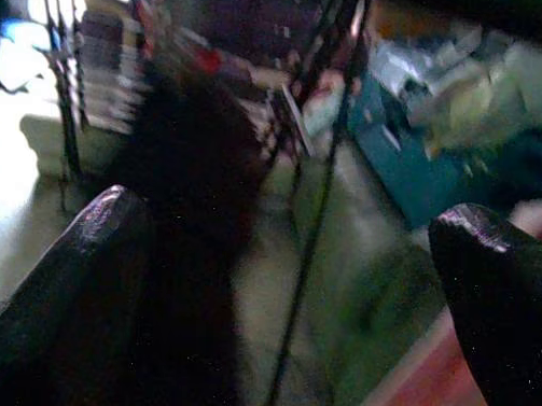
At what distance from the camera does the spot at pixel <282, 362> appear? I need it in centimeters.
Approximately 85.5cm.

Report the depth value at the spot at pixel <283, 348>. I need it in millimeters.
Approximately 852mm.

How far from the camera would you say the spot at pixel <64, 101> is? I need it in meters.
Approximately 1.160m.

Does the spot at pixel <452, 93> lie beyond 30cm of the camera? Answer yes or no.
Yes.

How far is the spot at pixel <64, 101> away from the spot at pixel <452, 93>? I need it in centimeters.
Approximately 96.9cm.

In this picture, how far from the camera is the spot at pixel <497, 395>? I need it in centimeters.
Approximately 7.6cm.

